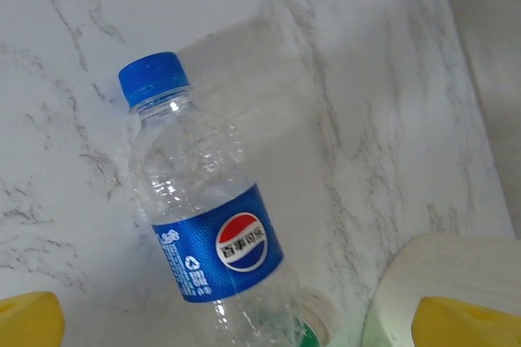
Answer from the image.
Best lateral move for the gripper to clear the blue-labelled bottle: right.
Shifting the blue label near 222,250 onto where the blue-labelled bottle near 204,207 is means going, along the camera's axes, 1 centimetre left, 2 centimetres up and 0 centimetres back.
